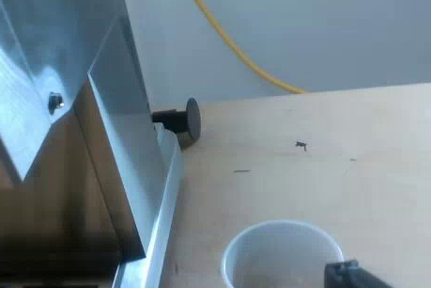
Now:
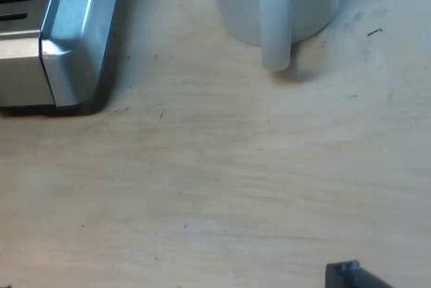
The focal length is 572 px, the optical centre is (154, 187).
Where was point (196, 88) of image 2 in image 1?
out of view
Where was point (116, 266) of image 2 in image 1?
out of view
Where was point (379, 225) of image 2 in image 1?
out of view
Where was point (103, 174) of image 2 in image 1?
out of view
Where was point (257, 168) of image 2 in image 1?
out of view
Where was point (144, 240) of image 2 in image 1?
out of view
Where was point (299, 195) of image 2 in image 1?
out of view
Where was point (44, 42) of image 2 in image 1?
out of view
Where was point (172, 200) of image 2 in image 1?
out of view
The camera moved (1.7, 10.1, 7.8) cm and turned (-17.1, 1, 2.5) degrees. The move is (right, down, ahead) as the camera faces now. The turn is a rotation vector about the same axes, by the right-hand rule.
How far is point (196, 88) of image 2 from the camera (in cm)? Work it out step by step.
Same point in image 1: out of view, so can't triangulate
Depth ≈ 36.8 cm
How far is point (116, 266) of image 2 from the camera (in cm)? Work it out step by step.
Same point in image 1: out of view, so can't triangulate
Depth ≈ 31.3 cm
